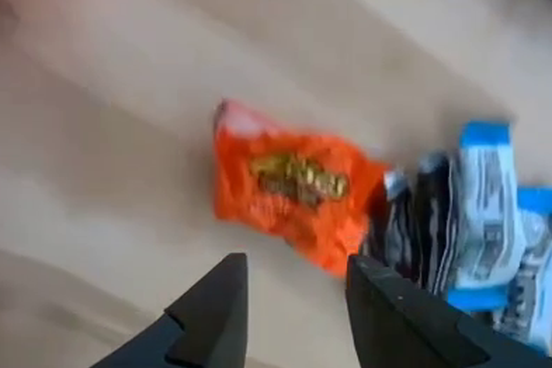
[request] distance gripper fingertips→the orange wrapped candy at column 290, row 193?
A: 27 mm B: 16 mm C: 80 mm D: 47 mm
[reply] C
